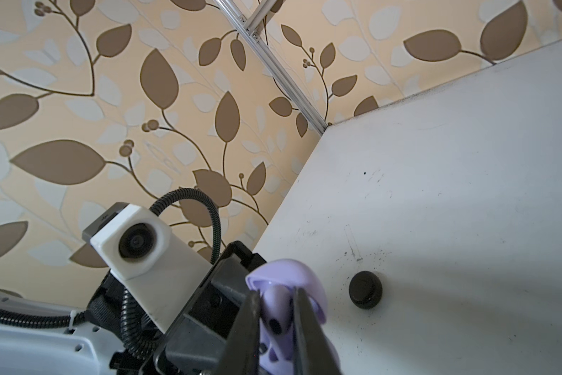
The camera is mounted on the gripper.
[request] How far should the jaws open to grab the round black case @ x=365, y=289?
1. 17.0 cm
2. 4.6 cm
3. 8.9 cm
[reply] 2
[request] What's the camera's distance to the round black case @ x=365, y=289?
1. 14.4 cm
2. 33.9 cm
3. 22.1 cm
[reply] 2
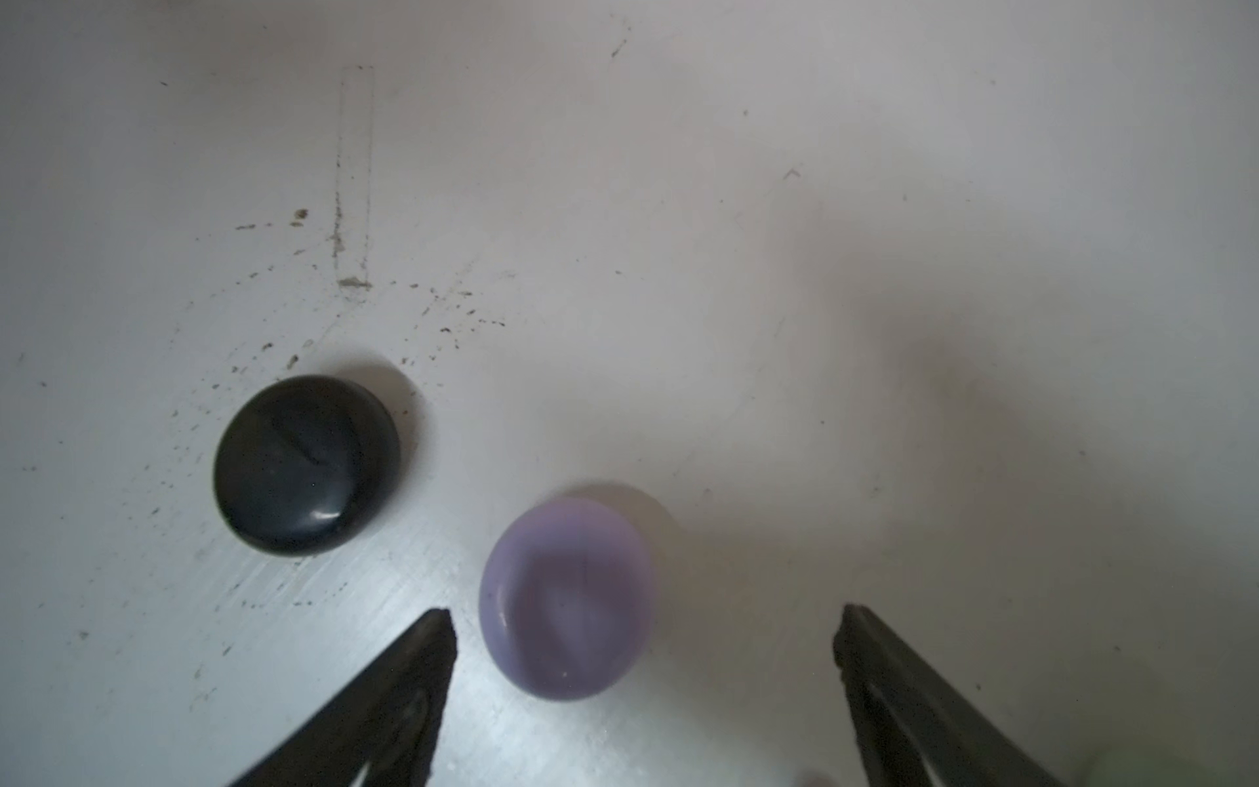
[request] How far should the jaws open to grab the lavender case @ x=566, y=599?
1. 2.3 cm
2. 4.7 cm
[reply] 2
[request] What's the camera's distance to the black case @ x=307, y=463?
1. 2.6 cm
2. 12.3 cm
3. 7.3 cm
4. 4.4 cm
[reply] 2
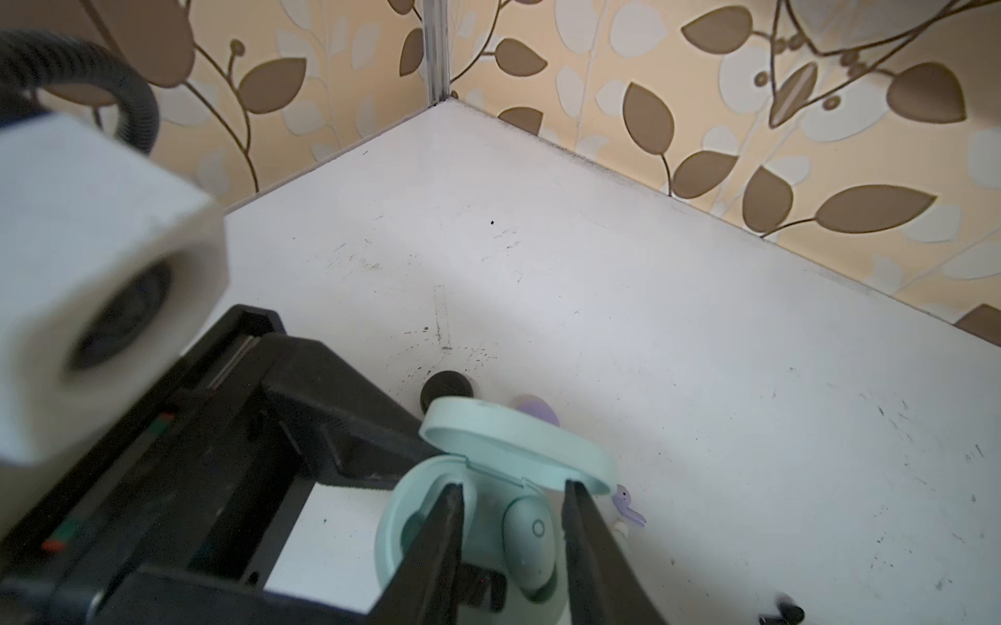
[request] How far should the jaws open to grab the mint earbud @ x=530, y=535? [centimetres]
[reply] 1.5 cm
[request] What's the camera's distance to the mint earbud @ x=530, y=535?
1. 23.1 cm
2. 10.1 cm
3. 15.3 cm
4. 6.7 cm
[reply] 2
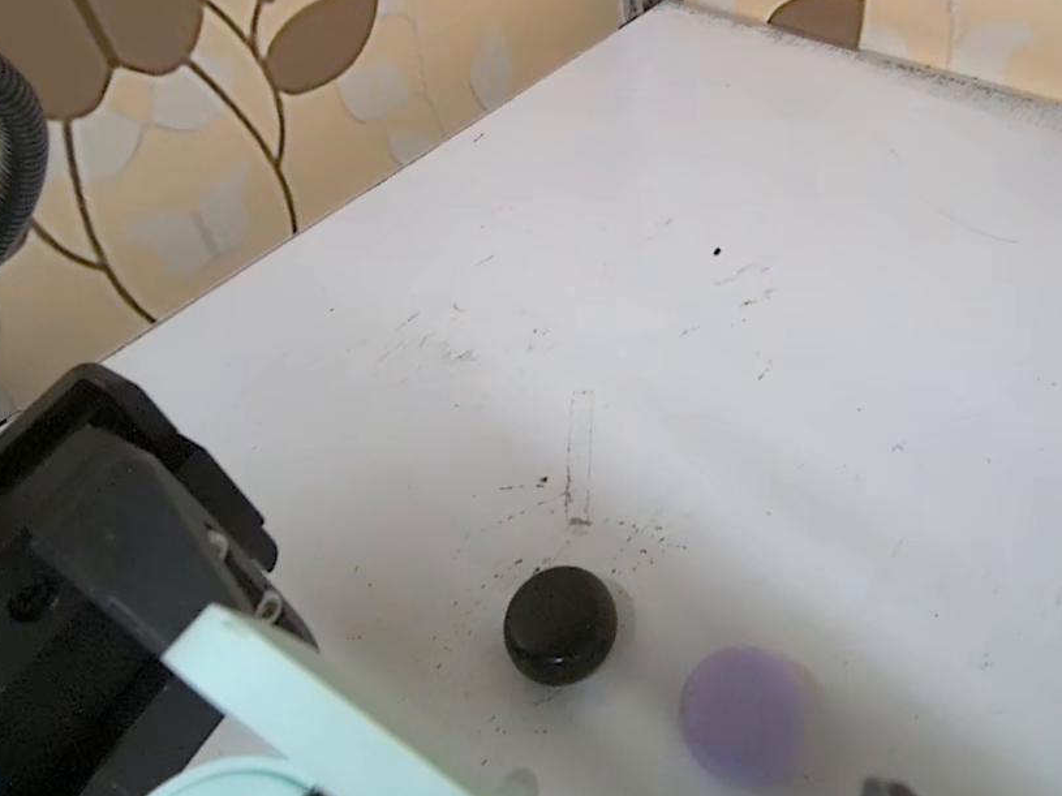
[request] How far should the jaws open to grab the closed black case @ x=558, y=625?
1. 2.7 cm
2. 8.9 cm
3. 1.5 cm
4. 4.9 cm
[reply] 4
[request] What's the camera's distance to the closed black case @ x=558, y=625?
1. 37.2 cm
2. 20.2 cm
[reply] 1
